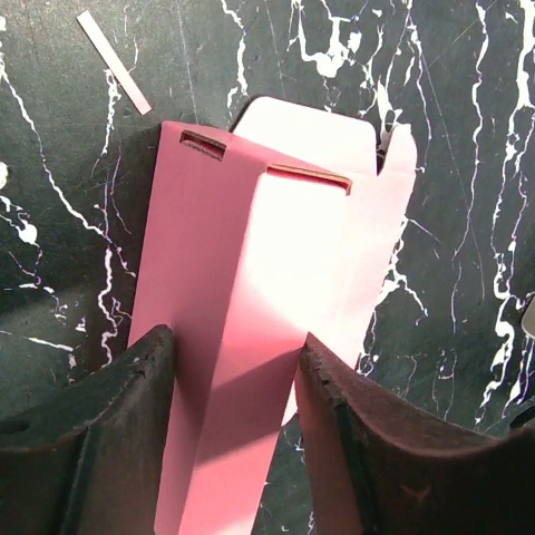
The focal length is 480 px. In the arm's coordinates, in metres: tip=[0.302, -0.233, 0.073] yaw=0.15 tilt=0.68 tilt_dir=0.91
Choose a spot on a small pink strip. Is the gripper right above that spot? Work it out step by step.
Small pink strip: pixel (115, 61)
Spot straight below the gripper: (232, 329)
Offset right in the picture ≈ -0.012 m
Offset up in the picture ≈ 0.076 m
Picture right, in the arm's axes = (cos(yaw), sin(yaw)) = (cos(0.15), sin(0.15)) = (0.989, 0.149)
Picture up, in the arm's axes = (-sin(yaw), cos(yaw)) = (-0.149, 0.989)
Move = offset right * picture right + offset up * picture up = -0.012 * (0.989, 0.149) + 0.076 * (-0.149, 0.989) = (-0.023, 0.073) m
Target = tip + move = (0.302, -0.233) + (-0.023, 0.073) = (0.279, -0.160) m
Distance to move = sqrt((-0.023)^2 + 0.073^2) = 0.077 m
Lined up (within 0.02 m)? 0.077 >= 0.02, so no
